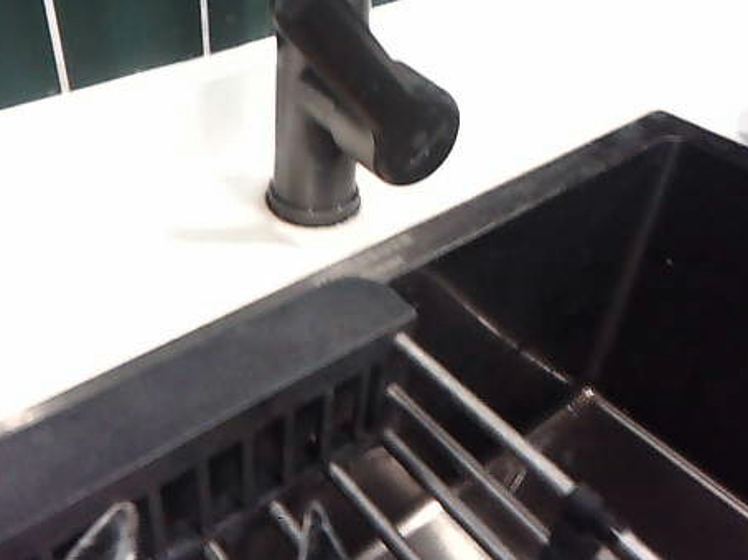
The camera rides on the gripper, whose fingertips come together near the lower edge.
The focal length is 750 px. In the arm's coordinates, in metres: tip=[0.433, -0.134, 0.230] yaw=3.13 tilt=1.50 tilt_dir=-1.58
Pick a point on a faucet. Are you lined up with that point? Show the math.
Faucet: at (328, 119)
Spot straight below the gripper: below the image
Offset right in the image ≈ 0.020 m
Offset up in the image ≈ 0.229 m
Image right, in the arm's axes = (cos(yaw), sin(yaw)) = (cos(3.13), sin(3.13)) = (-1.000, 0.012)
Image up, in the arm's axes = (-sin(yaw), cos(yaw)) = (-0.012, -1.000)
Move = offset right · image right + offset up · image up = 0.020 · (-1.000, 0.012) + 0.229 · (-0.012, -1.000) = (-0.023, -0.229) m
Goal = tip + move = (0.433, -0.134) + (-0.023, -0.229) = (0.410, -0.363) m
Distance to move = √((-0.023)² + (-0.229)²) = 0.230 m
Lined up (within 0.02 m)? 0.230 ≥ 0.02, so no
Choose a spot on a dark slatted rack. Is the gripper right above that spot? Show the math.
Dark slatted rack: at (145, 417)
Spot straight below the gripper: below the image
Offset right in the image ≈ -0.050 m
Offset up in the image ≈ 0.128 m
Image right, in the arm's axes = (cos(yaw), sin(yaw)) = (cos(3.13), sin(3.13)) = (-1.000, 0.012)
Image up, in the arm's axes = (-sin(yaw), cos(yaw)) = (-0.012, -1.000)
Move = offset right · image right + offset up · image up = -0.050 · (-1.000, 0.012) + 0.128 · (-0.012, -1.000) = (0.048, -0.129) m
Goal = tip + move = (0.433, -0.134) + (0.048, -0.129) = (0.481, -0.263) m
Distance to move = √(0.048² + (-0.129)²) = 0.138 m
Lined up (within 0.02 m)? 0.138 ≥ 0.02, so no
